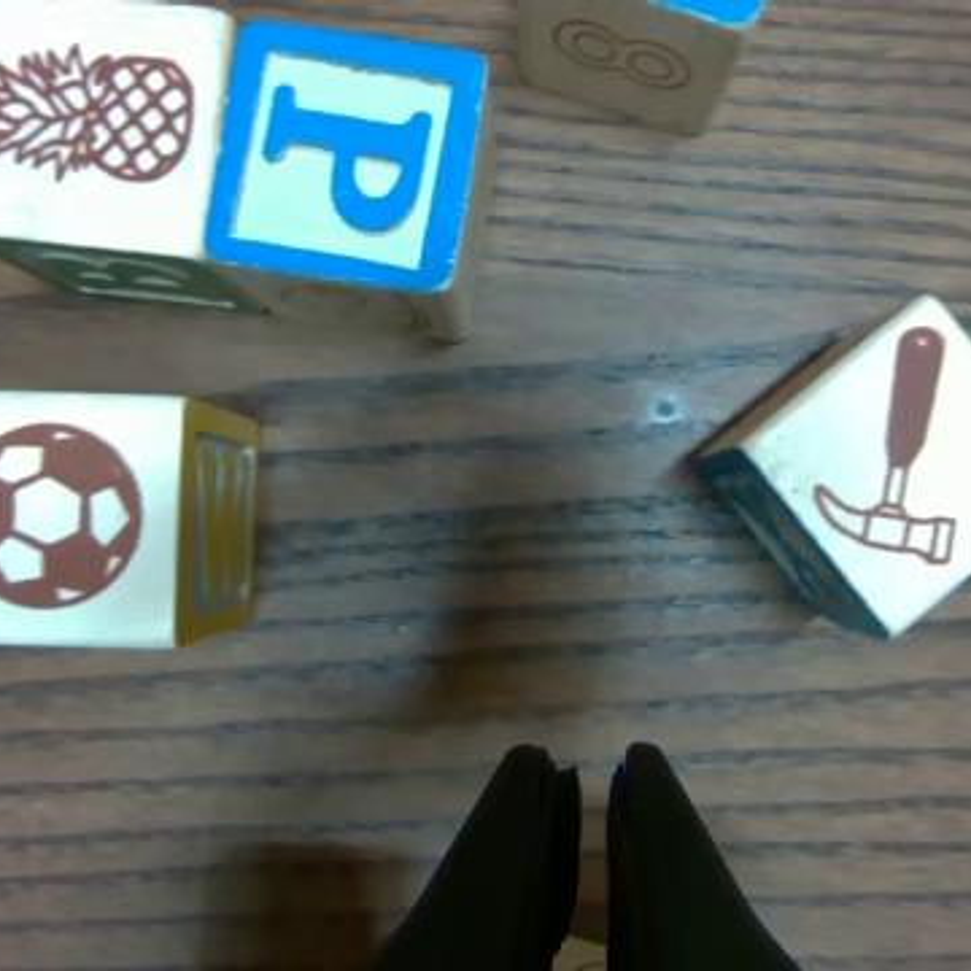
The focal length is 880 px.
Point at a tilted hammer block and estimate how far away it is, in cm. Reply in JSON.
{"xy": [902, 462], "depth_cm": 10.4}
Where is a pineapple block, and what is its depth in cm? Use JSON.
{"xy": [90, 122], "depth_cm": 10.2}
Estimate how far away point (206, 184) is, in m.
0.102
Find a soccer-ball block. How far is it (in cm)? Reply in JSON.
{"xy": [52, 513], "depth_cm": 10.0}
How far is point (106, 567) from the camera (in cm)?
10.0
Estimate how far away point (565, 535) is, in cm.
13.2
